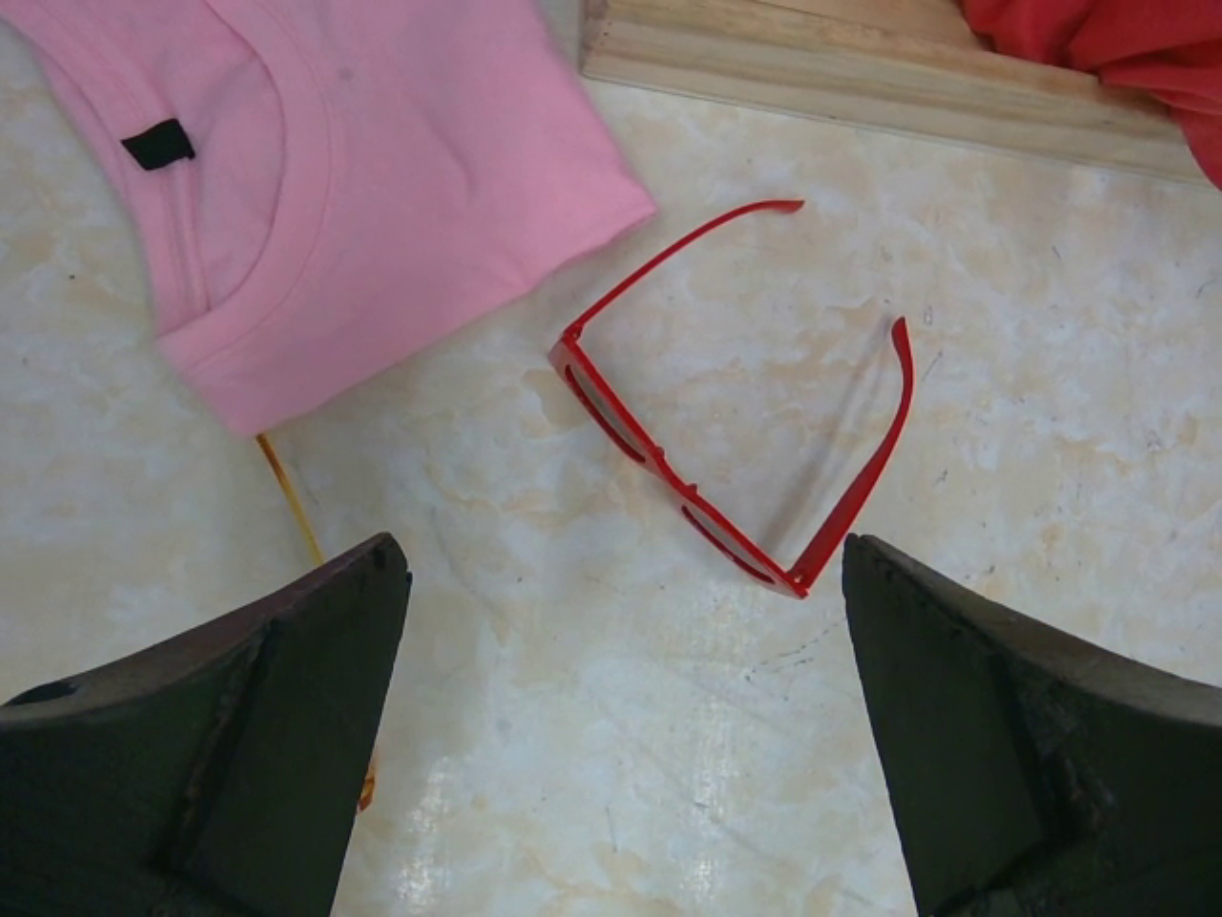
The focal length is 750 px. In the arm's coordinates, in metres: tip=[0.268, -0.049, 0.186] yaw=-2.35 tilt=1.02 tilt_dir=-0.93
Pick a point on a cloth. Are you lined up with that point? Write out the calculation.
Cloth: at (1156, 46)
Where the gripper would land if it went straight down: (532, 557)
Error right in the picture ≈ 0.253 m
Error up in the picture ≈ 0.216 m
Picture right, in the arm's axes = (cos(yaw), sin(yaw)) = (cos(-2.35), sin(-2.35)) = (-0.703, -0.711)
Picture up, in the arm's axes = (-sin(yaw), cos(yaw)) = (0.711, -0.703)
Move = error right × picture right + error up × picture up = 0.253 × (-0.703, -0.711) + 0.216 × (0.711, -0.703) = (-0.024, -0.332) m
Target = tip + move = (0.268, -0.049) + (-0.024, -0.332) = (0.244, -0.381) m
Length of the move = √((-0.024)² + (-0.332)²) = 0.333 m
Lined up (within 0.02 m)? 0.333 ≥ 0.02, so no
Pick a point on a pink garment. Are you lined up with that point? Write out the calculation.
Pink garment: at (405, 161)
Where the gripper would land if it went straight down: (532, 557)
Error right in the picture ≈ -0.056 m
Error up in the picture ≈ 0.153 m
Picture right, in the arm's axes = (cos(yaw), sin(yaw)) = (cos(-2.35), sin(-2.35)) = (-0.703, -0.711)
Picture up, in the arm's axes = (-sin(yaw), cos(yaw)) = (0.711, -0.703)
Move = error right × picture right + error up × picture up = -0.056 × (-0.703, -0.711) + 0.153 × (0.711, -0.703) = (0.148, -0.068) m
Target = tip + move = (0.268, -0.049) + (0.148, -0.068) = (0.416, -0.117) m
Length of the move = √(0.148² + (-0.068)²) = 0.163 m
Lined up (within 0.02 m)? 0.163 ≥ 0.02, so no
